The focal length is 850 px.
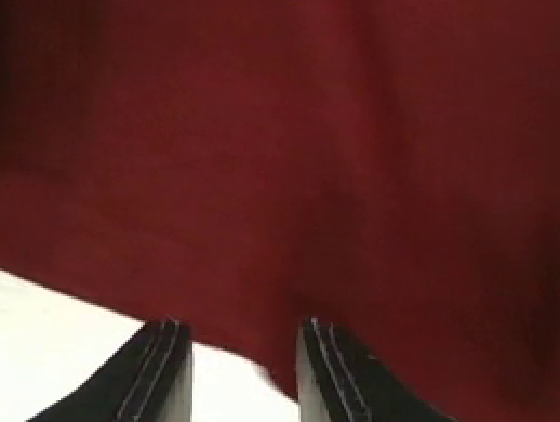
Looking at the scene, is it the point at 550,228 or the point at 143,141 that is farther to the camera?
the point at 143,141

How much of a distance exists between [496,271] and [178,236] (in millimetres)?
72

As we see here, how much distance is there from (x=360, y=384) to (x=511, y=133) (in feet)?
0.259

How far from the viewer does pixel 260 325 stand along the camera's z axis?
20.0 centimetres

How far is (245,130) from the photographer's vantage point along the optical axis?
0.610ft

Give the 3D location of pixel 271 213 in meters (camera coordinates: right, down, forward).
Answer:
(-0.002, 0.001, 0.189)

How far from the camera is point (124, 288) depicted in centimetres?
20.9

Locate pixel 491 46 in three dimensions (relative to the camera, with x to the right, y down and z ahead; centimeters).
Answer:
(4.1, -3.1, 16.5)

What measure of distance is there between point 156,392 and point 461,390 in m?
0.101

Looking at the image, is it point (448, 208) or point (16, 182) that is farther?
point (16, 182)

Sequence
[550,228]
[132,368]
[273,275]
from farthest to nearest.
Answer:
[273,275] → [550,228] → [132,368]

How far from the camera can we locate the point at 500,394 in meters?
0.186

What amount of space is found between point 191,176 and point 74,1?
4.7 centimetres

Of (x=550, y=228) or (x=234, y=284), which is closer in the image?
(x=550, y=228)

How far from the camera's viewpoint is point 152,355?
12.0cm

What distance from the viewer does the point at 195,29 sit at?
7.20 inches

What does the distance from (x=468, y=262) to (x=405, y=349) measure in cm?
2.5

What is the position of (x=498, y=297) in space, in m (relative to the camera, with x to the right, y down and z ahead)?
(0.045, 0.018, 0.179)

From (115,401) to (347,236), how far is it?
0.091m

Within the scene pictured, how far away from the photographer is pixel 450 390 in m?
0.189

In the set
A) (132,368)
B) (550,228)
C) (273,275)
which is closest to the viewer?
(132,368)

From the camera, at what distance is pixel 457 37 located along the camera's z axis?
16.7 centimetres

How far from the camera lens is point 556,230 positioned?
17.2 centimetres
